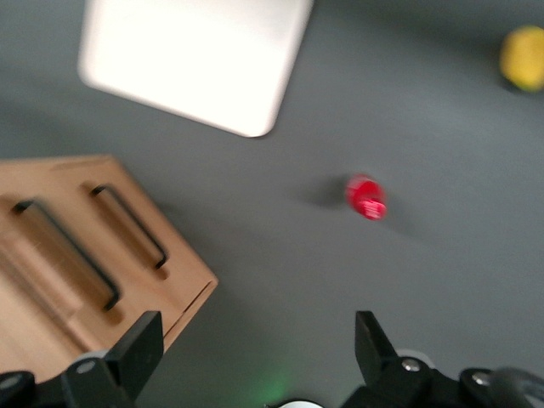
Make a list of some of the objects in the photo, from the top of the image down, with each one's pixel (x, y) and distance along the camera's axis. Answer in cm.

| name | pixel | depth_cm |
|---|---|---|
| yellow object | [522, 53] | 48.5 |
| white rectangular tray | [225, 65] | 57.8 |
| red bottle | [364, 194] | 50.5 |
| wooden drawer box | [85, 252] | 42.2 |

